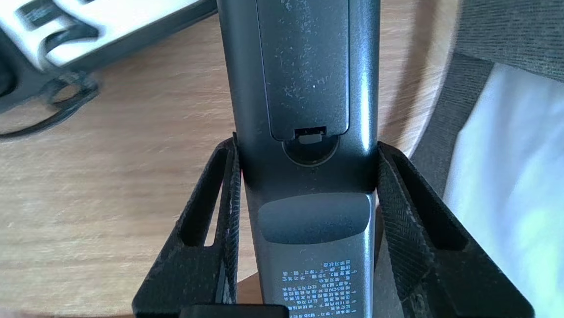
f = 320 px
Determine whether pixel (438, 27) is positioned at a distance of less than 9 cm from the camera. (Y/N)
N.
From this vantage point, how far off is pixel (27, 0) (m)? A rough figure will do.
I'd say 0.11 m.
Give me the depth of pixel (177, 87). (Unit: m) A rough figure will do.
It's roughly 0.16 m from the lens.
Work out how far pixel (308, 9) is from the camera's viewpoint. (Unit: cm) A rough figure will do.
Maybe 9 cm.
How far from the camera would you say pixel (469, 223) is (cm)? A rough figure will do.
Roughly 47 cm from the viewpoint.
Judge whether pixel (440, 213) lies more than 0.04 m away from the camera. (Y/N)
Y.
